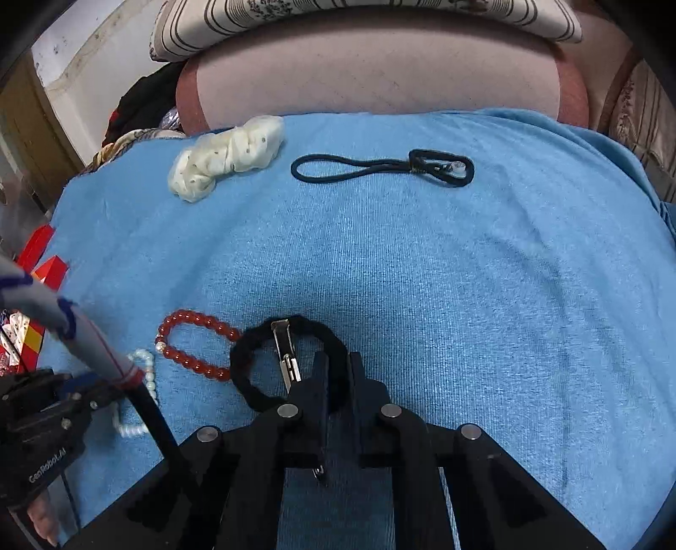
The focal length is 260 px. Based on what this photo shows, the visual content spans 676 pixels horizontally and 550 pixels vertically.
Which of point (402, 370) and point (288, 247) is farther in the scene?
point (288, 247)

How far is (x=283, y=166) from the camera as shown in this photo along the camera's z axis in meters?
0.217

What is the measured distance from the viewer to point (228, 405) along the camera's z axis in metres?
0.114

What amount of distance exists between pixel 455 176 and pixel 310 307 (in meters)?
0.150

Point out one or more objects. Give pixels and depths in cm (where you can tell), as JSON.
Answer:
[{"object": "black fuzzy hair tie", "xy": [249, 350]}, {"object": "red bead bracelet", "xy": [190, 342]}, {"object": "cream scrunchie", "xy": [224, 156], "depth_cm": 20.6}, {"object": "silver clip", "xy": [285, 351], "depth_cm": 12.2}]

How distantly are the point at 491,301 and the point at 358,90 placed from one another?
35.3cm

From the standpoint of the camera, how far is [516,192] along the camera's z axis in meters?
0.153

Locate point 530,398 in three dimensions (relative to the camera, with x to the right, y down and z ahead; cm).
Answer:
(9.5, 5.2, 9.0)

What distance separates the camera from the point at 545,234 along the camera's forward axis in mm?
127

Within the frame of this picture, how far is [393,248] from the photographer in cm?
14.8

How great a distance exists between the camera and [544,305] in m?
0.108

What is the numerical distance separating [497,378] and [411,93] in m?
0.380

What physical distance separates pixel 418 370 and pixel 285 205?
14.3cm

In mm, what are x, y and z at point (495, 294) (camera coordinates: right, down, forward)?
(88, 2, 121)

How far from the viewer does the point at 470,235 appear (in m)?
0.143

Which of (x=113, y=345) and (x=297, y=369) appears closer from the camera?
(x=297, y=369)

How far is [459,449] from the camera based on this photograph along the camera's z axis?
0.192 feet

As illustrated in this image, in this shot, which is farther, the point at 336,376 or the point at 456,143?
the point at 456,143
